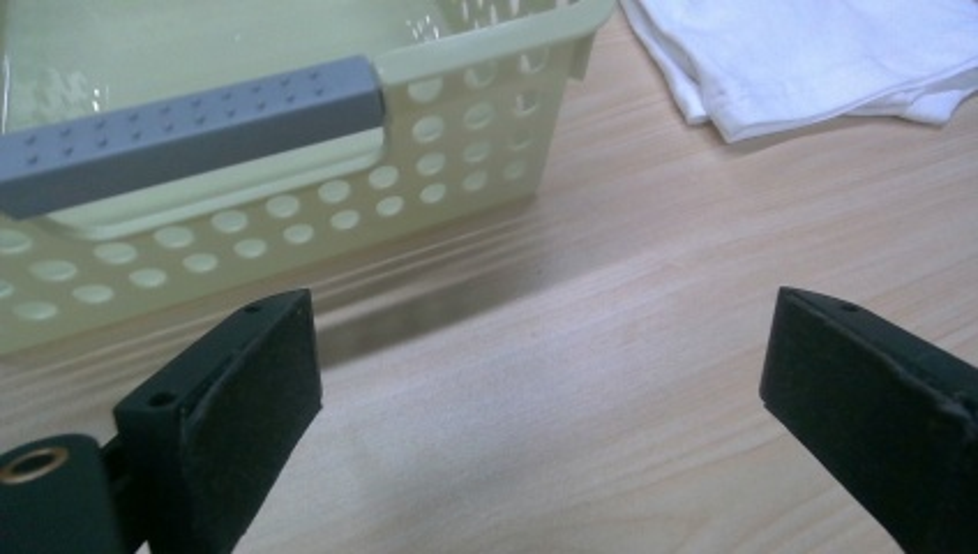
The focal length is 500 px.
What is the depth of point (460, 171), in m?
0.164
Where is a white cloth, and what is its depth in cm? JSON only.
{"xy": [776, 63], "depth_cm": 22.3}
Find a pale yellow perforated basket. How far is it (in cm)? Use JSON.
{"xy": [243, 137], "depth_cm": 10.4}
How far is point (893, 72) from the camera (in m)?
0.222
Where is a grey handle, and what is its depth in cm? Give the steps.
Position in the image: (84, 160)
Endpoints: (177, 99), (196, 173)
Span in pixels = √((196 − 177)² + (173 − 99)²) = 76 px
Real span ≈ 1.5 cm
Depth = focal length × real span ÷ span in pixels = 500 × 1.5 ÷ 76 = 9.9 cm
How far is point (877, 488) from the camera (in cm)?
6.9
